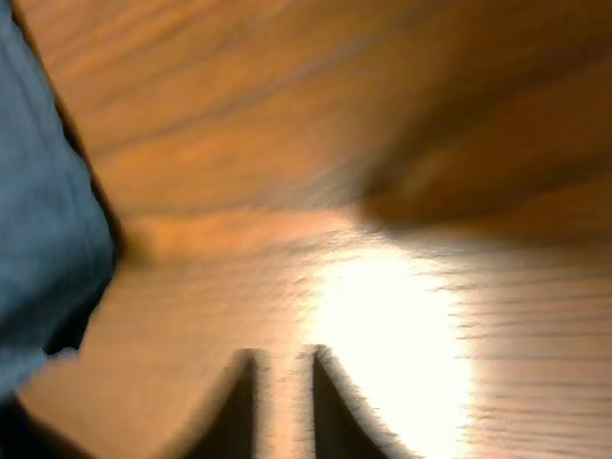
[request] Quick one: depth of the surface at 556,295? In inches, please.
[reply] ~4.2 in.
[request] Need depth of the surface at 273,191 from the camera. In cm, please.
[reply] ~12.8 cm.
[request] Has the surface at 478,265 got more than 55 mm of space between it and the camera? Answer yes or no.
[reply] Yes.
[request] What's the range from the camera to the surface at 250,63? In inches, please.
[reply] ~4.7 in.
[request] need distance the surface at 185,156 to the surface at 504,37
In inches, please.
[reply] ~3.8 in.
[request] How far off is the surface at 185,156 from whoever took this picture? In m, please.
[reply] ~0.137 m.
